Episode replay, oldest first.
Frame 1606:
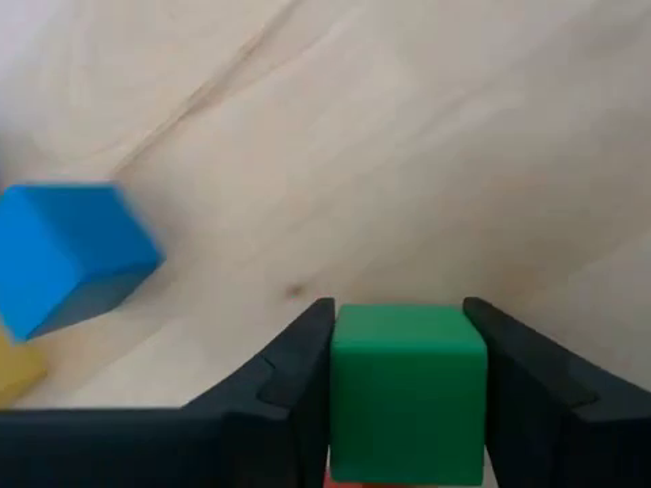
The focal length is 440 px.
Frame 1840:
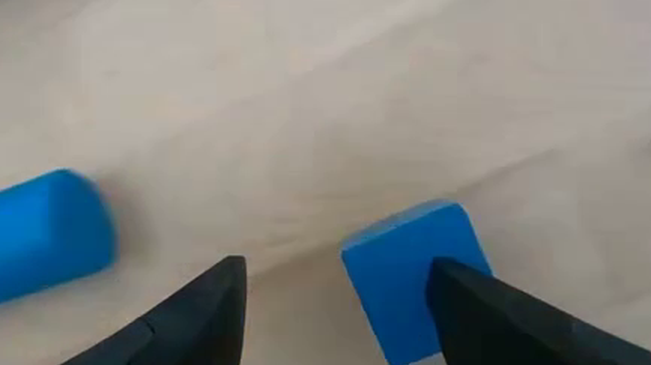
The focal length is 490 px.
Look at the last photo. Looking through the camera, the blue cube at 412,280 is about 11.0 cm away.
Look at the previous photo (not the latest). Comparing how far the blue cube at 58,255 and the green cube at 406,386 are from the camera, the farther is the blue cube.
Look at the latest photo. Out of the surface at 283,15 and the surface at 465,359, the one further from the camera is the surface at 283,15.
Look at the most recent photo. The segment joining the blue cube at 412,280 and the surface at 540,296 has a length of 4.7 cm.
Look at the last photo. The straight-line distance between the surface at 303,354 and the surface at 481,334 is 6.6 cm.
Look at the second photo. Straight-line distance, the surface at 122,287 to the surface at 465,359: 9.8 cm.
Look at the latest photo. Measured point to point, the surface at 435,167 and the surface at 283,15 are 5.9 cm apart.
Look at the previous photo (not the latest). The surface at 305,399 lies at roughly 6.7 cm from the camera.
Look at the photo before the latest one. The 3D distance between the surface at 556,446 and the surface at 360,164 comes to 7.0 cm.
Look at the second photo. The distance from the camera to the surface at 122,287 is 13.8 cm.
